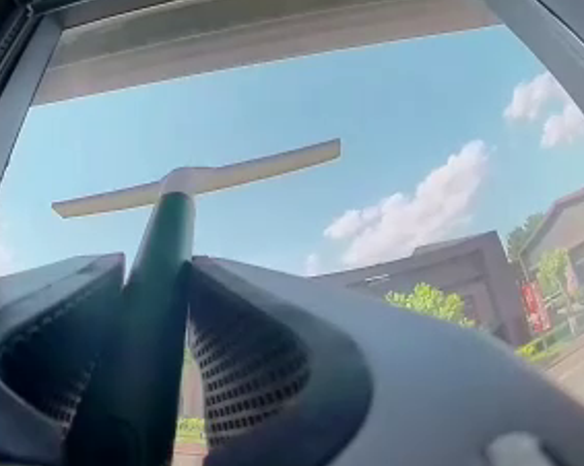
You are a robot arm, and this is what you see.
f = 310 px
Operator: How far does pixel column 93, row 279 sit from pixel column 240, row 347? (in centimetres) Tell me briefly.
Robot: I'd say 4.5 cm.
Operator: what depth is pixel column 240, row 347 at
(in centimetres) Tell me briefly.
Robot: It's roughly 9.2 cm from the lens.
Operator: Answer this for the image: pixel column 93, row 279 closer to the camera than pixel column 15, row 1? Reply YES or NO.
Robot: YES
Operator: Say which is nearer to the lens: pixel column 145, row 308 or pixel column 413, row 1. Tell me briefly.
Robot: That would be pixel column 145, row 308.
